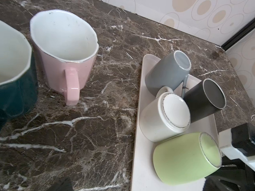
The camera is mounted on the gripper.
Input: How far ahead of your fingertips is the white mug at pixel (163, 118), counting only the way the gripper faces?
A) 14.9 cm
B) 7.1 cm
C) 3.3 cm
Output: A)
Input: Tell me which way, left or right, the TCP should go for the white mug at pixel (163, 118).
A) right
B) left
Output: A)
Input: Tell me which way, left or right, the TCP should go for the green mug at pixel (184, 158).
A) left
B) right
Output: B)
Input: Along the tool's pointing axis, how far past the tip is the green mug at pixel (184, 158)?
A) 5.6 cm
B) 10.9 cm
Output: B)
